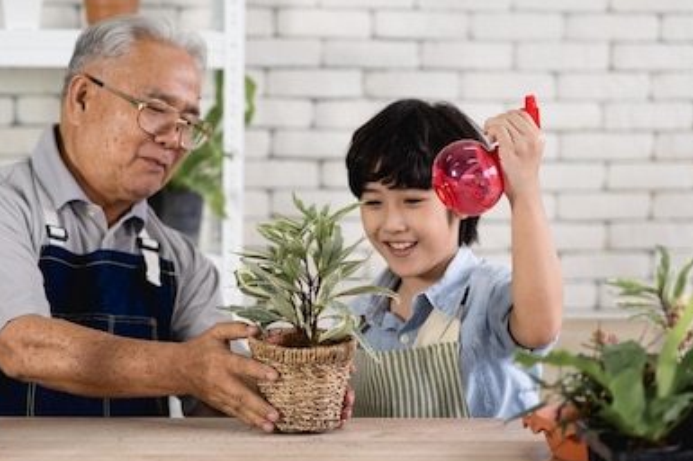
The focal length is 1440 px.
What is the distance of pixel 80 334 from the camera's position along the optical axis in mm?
2373

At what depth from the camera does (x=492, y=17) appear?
14.8ft

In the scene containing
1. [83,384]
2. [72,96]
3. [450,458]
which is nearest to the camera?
[450,458]

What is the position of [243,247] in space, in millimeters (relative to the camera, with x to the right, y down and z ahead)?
(-312, 52, 4362)

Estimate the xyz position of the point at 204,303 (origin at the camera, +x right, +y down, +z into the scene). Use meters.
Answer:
(-0.29, 0.15, 2.95)

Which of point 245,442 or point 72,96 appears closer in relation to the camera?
point 245,442

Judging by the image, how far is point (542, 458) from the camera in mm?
2027

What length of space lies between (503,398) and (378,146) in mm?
519

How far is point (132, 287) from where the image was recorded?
2.78m

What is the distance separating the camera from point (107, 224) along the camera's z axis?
9.38 ft

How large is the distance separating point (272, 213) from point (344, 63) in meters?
0.52

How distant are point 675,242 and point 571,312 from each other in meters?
0.41

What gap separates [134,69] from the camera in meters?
2.79

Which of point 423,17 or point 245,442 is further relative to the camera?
point 423,17

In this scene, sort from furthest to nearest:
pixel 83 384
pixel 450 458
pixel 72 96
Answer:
1. pixel 72 96
2. pixel 83 384
3. pixel 450 458

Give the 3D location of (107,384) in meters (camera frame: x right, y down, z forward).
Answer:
(-0.40, 0.26, 2.37)

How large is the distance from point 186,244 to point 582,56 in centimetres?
193

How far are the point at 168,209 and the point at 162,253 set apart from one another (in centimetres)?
112

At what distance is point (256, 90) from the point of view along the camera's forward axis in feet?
14.6

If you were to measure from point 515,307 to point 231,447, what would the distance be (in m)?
0.58

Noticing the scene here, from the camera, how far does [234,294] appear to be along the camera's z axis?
13.6 feet

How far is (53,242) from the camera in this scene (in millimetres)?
2707
